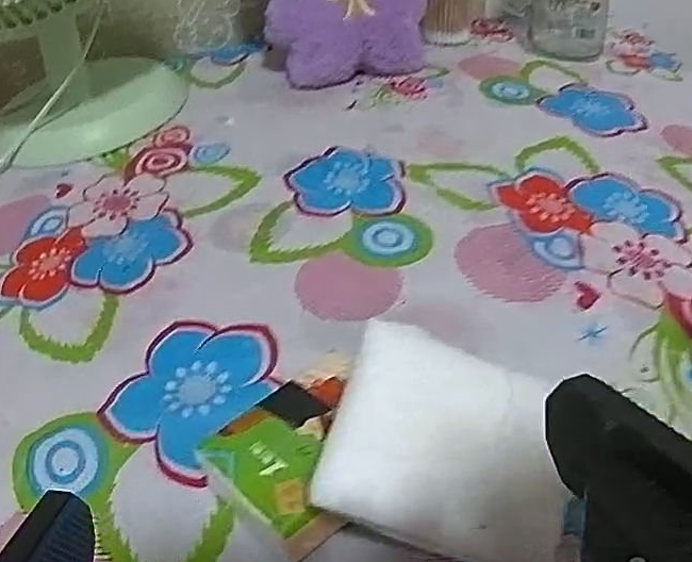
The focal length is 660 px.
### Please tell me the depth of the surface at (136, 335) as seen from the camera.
31.4 cm

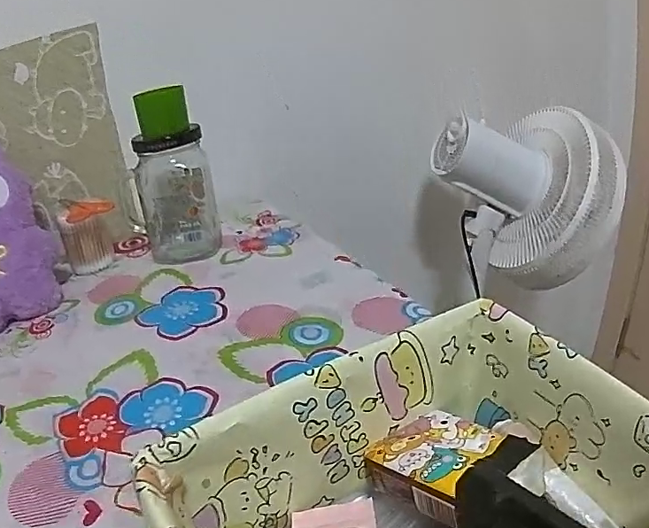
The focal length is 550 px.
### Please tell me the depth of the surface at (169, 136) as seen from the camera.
53.3 cm

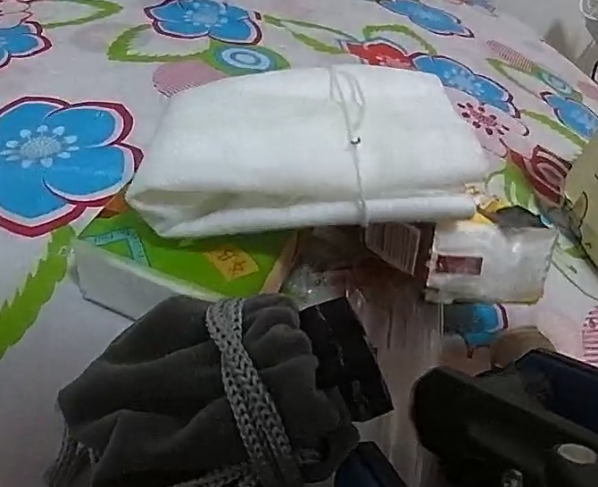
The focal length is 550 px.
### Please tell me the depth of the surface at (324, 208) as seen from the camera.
13.1 cm

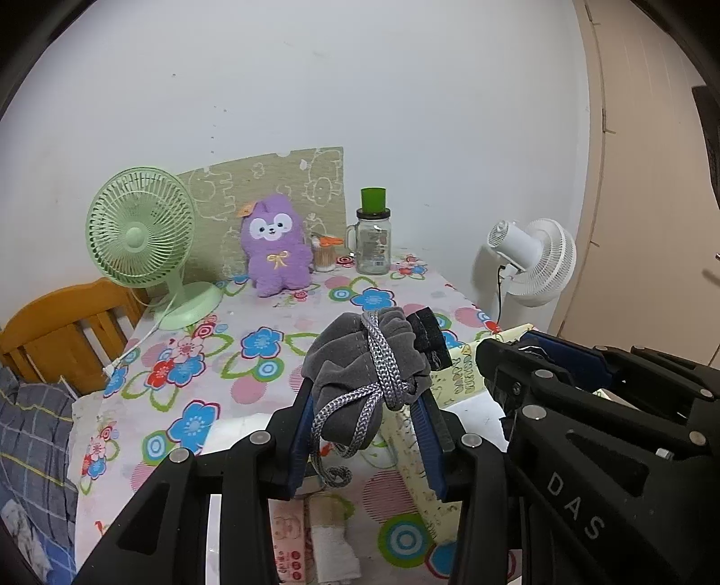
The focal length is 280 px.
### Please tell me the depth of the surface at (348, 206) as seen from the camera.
66.1 cm

